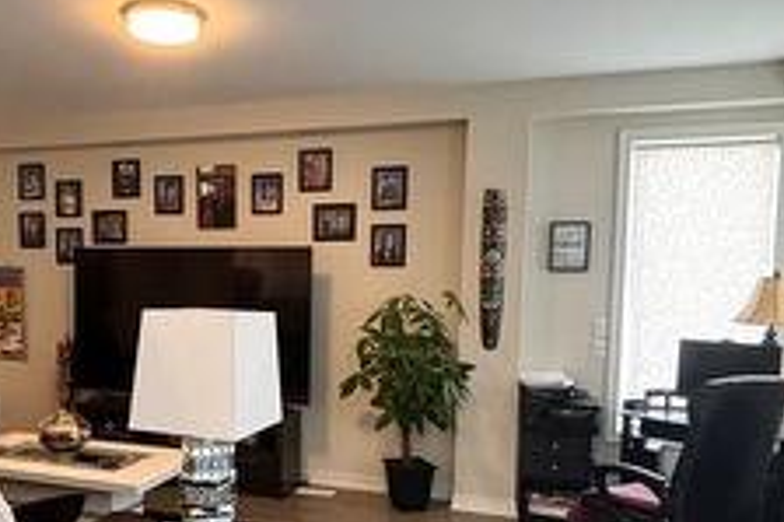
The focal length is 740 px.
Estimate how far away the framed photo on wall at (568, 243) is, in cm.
443.0
